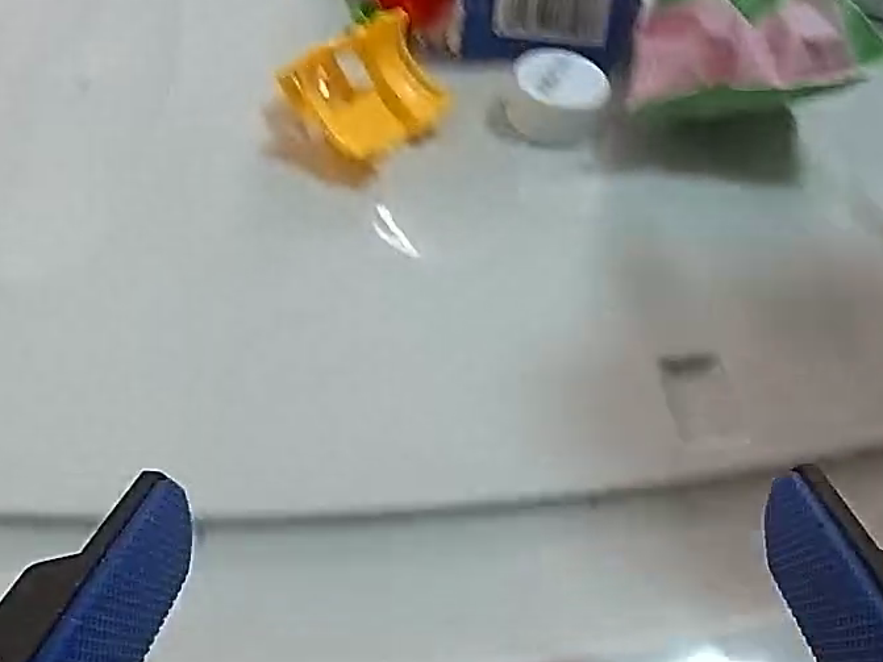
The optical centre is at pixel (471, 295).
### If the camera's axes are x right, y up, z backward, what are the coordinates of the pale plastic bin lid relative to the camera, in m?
[-0.001, -0.033, -0.196]

